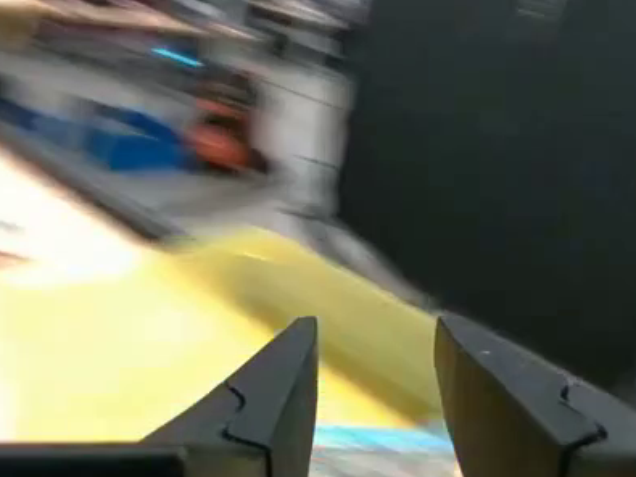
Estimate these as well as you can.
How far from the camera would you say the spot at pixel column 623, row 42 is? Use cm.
150.4 cm, roughly.

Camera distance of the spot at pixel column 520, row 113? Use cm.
The depth is 176.7 cm.

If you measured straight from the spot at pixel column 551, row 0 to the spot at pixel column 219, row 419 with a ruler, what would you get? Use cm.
Straight line: 190.0 cm.

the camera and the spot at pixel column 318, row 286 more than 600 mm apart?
No

